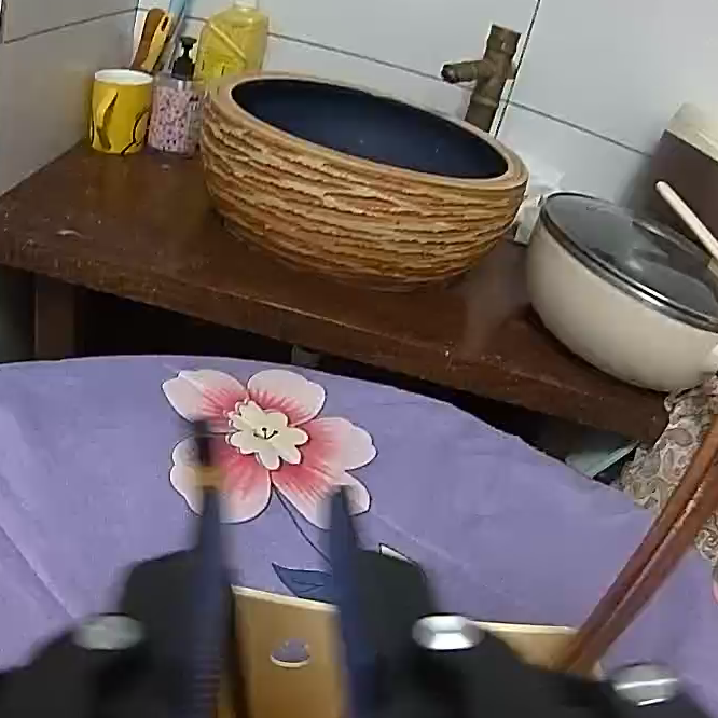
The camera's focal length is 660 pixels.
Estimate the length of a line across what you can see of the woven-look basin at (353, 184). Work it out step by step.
True size ≈ 33.6 cm
Opposite edges: (203, 142), (509, 228)
Apparent size = √((509 - 203)² + (228 - 142)²) = 318 px
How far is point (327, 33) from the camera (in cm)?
92.3
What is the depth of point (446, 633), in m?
0.075
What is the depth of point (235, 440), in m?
0.457
